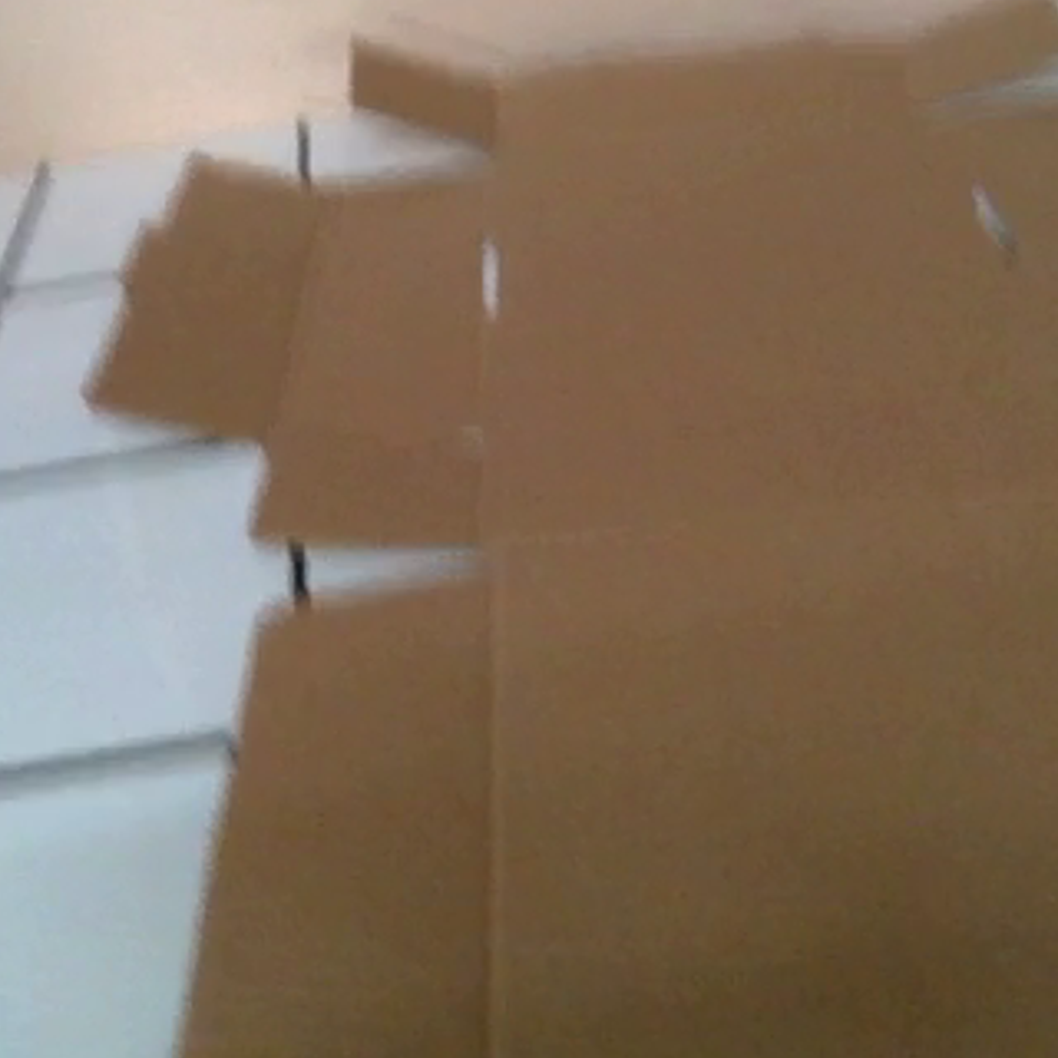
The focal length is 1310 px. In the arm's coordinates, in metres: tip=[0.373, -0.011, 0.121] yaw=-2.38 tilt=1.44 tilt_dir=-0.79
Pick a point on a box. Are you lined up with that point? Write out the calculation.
Box: pixel (705, 848)
Going straight down, the gripper lands: below the image
Gap right in the image ~ 0.021 m
Gap up in the image ~ 0.086 m
Image right, in the arm's axes = (cos(yaw), sin(yaw)) = (cos(-2.38), sin(-2.38)) = (-0.724, -0.690)
Image up, in the arm's axes = (-sin(yaw), cos(yaw)) = (0.690, -0.724)
Move = gap right * image right + gap up * image up = 0.021 * (-0.724, -0.690) + 0.086 * (0.690, -0.724) = (0.044, -0.077) m
Target = tip + move = (0.373, -0.011) + (0.044, -0.077) = (0.417, -0.088) m
Length of the move = sqrt(0.044**2 + (-0.077)**2) = 0.089 m
Lined up (within 0.02 m)? 0.089 >= 0.02, so no
